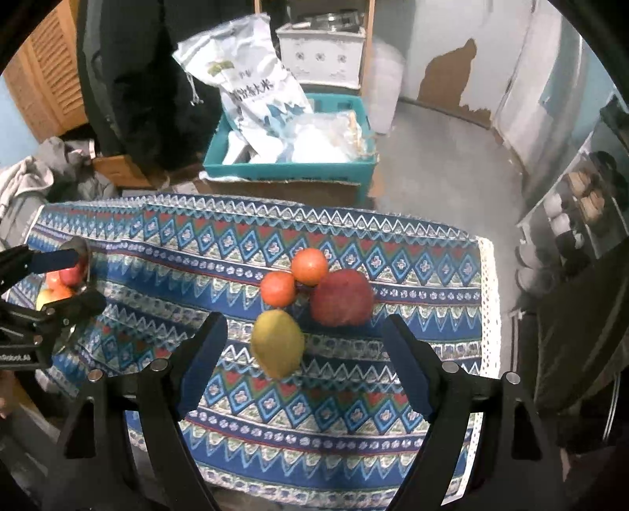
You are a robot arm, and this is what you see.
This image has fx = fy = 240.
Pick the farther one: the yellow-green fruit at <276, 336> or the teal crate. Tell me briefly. The teal crate, by depth.
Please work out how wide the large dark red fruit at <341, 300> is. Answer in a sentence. I'd say 6.9 centimetres.
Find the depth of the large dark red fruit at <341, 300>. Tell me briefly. Depth: 24.7 centimetres.
